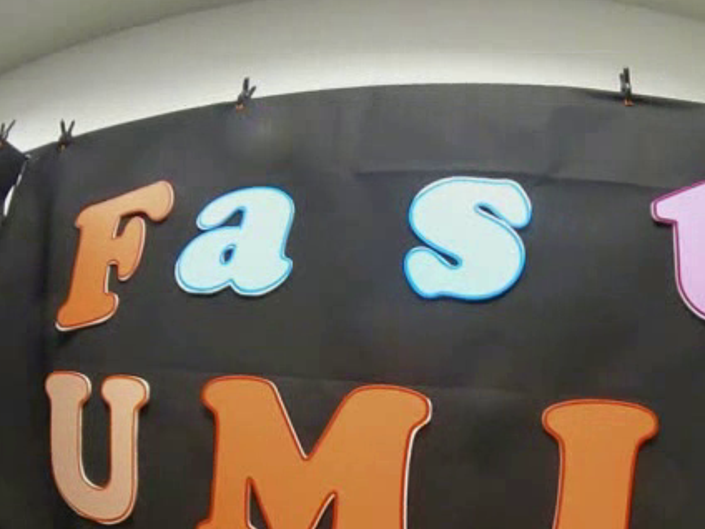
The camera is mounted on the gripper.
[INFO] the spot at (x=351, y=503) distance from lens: 65.5 centimetres
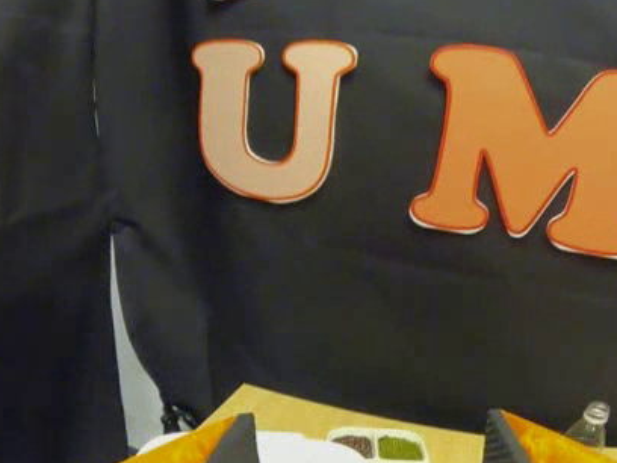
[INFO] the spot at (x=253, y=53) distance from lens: 80.0 centimetres
